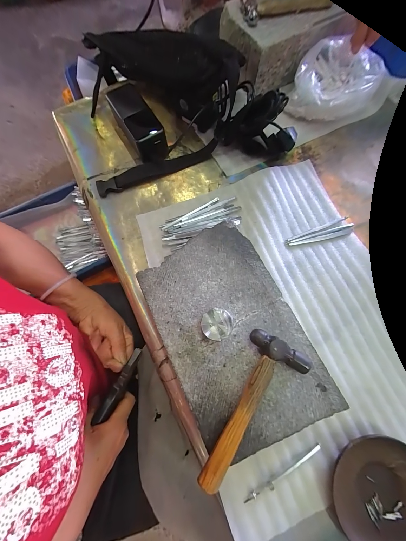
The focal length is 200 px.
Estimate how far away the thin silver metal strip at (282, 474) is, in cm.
24.1
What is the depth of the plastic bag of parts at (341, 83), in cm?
35.8
